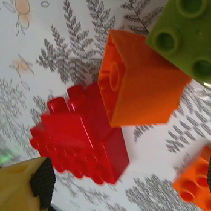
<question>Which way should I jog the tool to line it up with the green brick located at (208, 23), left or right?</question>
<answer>right</answer>
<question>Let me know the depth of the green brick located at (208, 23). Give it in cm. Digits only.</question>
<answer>7.6</answer>
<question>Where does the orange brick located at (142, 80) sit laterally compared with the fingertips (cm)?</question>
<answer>0.4 right</answer>
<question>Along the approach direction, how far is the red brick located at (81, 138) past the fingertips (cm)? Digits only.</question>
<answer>2.4</answer>
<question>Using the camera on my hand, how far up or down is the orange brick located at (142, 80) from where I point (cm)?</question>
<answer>3.2 up</answer>
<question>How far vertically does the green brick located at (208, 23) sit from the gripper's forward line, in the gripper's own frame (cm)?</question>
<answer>5.5 up</answer>
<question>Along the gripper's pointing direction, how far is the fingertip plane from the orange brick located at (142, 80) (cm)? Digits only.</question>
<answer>1.2</answer>
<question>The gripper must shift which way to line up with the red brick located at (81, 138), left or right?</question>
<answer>left</answer>
